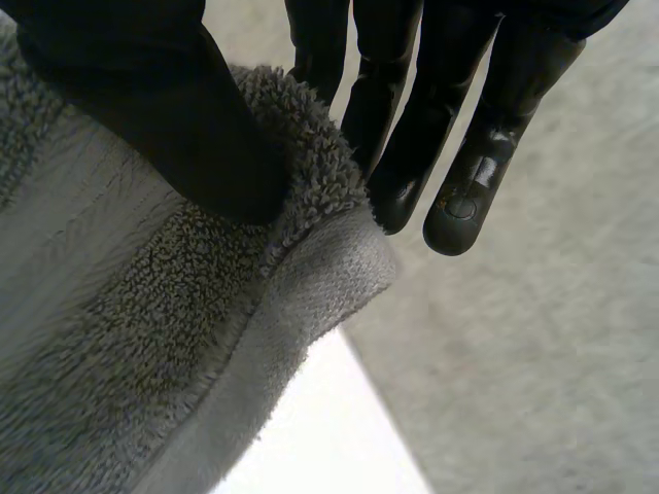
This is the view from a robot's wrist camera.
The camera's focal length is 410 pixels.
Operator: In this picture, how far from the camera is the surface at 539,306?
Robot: Measured from the camera, the surface at 539,306 is 23.2 inches away.
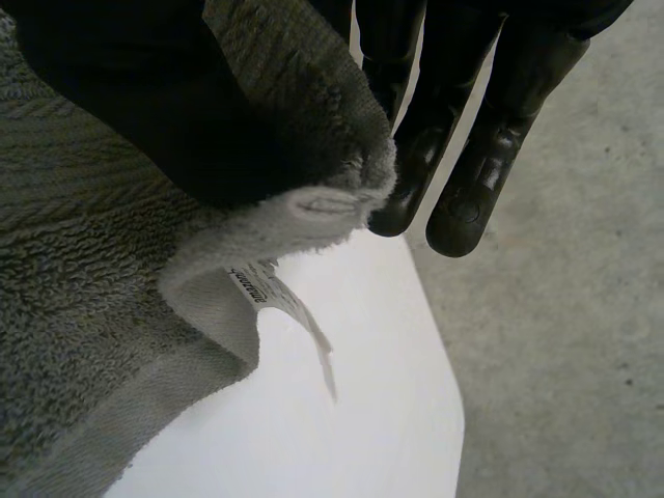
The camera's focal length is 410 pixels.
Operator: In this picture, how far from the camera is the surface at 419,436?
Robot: Measured from the camera, the surface at 419,436 is 16.6 inches away.
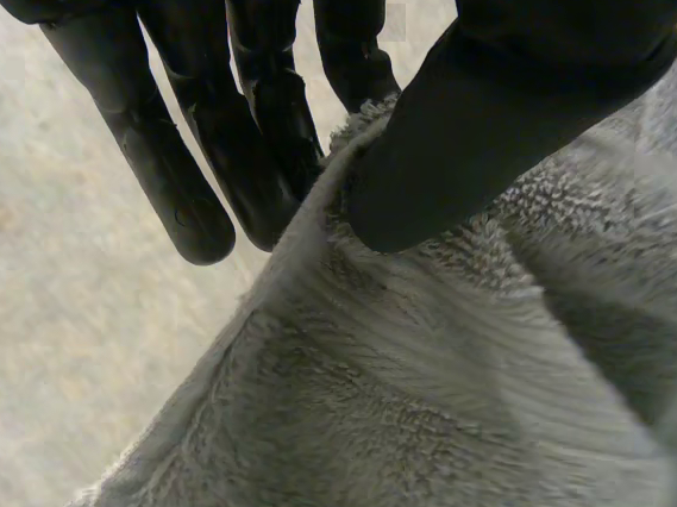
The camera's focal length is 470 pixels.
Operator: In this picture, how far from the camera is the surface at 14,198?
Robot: Measured from the camera, the surface at 14,198 is 25.4 inches away.
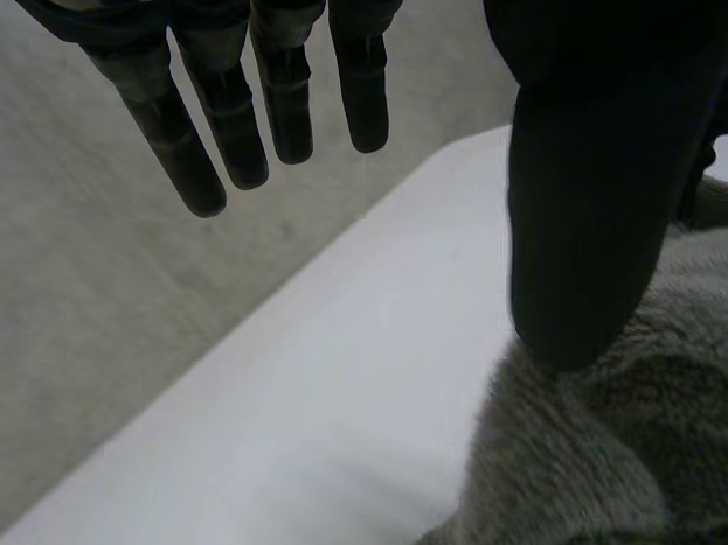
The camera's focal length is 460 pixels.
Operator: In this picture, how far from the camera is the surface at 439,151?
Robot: Measured from the camera, the surface at 439,151 is 39.1 inches away.
